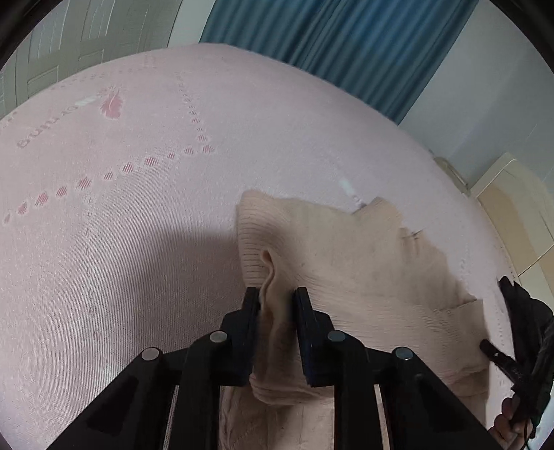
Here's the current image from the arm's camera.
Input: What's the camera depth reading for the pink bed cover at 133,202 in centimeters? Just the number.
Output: 15.7
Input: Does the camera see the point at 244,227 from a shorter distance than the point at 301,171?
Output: yes
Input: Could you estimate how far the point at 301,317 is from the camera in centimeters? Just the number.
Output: 9.0
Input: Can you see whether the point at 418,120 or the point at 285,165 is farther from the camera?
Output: point at 418,120
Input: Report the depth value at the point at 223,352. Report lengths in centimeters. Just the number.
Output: 6.9
